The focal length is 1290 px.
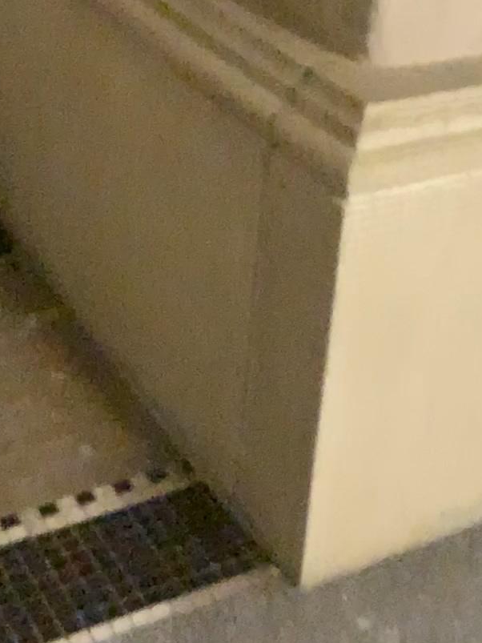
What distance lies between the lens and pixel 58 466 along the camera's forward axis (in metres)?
1.47

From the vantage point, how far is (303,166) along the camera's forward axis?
114cm

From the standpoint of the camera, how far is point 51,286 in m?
1.77

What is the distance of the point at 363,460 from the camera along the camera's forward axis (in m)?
1.29

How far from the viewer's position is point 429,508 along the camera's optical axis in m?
1.38

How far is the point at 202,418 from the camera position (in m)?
1.44

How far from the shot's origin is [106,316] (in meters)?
1.61

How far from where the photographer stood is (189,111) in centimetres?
130

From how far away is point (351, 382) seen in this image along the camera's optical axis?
1.21 meters

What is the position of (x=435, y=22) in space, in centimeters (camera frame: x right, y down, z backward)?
(18, -28, -117)

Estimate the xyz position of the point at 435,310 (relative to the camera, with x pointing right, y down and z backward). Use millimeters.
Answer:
(184, -11, -1228)
